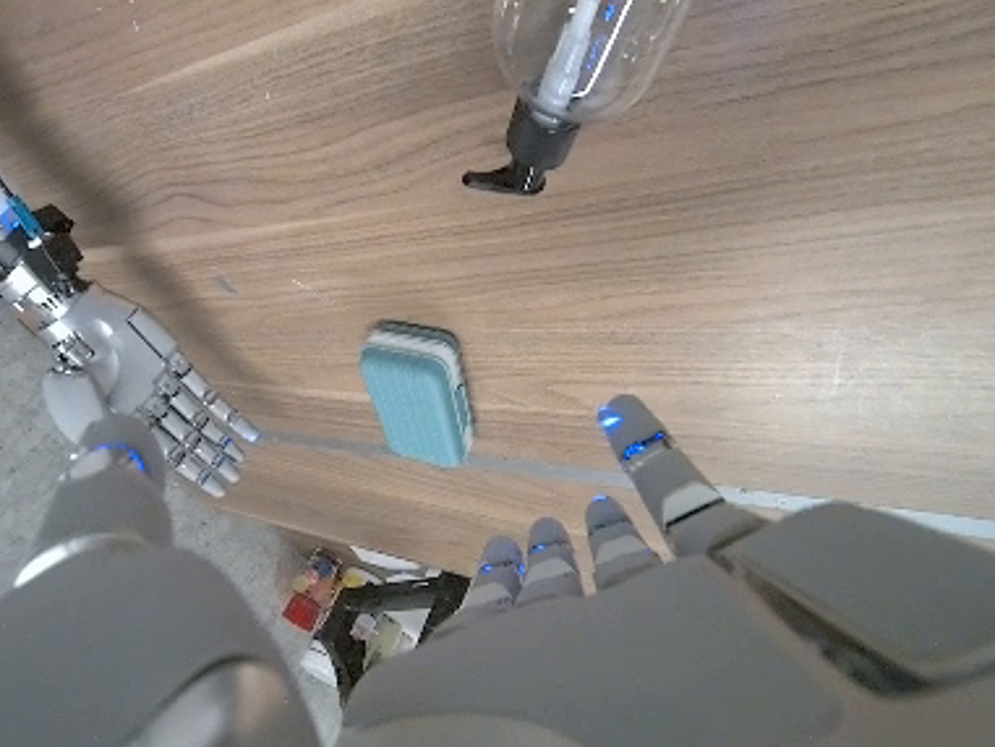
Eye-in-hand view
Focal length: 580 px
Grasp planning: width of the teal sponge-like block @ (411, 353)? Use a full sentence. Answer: To grasp the teal sponge-like block @ (411, 353), the gripper must open about 0.075 metres.
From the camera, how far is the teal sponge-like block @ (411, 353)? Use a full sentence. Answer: The camera sees the teal sponge-like block @ (411, 353) at a depth of 0.438 metres.
